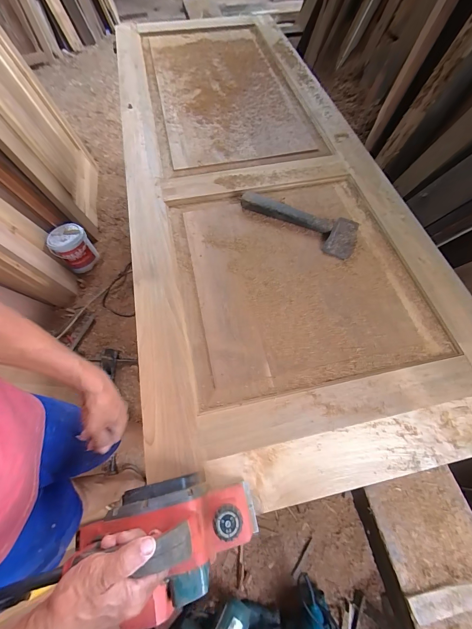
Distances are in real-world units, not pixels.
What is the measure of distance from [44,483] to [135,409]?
2.378 feet

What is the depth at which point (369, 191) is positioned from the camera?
0.864 m

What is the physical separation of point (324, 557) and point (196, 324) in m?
0.916

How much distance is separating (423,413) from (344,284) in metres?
0.327

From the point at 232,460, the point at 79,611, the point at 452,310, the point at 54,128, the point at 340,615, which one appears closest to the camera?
the point at 79,611

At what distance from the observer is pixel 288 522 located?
980 millimetres

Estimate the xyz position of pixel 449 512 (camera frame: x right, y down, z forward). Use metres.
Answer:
(0.401, 0.371, 0.523)

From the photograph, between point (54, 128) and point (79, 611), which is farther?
point (54, 128)

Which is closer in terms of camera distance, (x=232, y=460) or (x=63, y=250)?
(x=232, y=460)

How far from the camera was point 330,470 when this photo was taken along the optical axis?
1.670ft

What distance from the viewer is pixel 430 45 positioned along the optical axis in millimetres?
1153

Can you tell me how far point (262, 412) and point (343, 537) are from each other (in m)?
0.741

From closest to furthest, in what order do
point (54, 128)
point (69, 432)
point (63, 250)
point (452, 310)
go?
point (69, 432) → point (452, 310) → point (63, 250) → point (54, 128)

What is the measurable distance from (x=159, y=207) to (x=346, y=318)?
61.1 cm

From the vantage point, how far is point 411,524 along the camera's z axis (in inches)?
20.18

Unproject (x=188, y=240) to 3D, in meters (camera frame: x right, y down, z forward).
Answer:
(-0.131, -0.204, 0.767)

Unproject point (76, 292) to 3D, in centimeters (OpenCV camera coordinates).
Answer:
(-82.2, -11.2, 144.0)

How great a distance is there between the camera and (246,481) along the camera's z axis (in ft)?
1.645

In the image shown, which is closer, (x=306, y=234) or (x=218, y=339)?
(x=218, y=339)

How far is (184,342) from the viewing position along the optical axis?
0.632m

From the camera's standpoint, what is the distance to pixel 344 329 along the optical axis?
2.123ft

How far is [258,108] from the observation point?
107.0 centimetres

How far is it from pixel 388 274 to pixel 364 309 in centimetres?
13.6
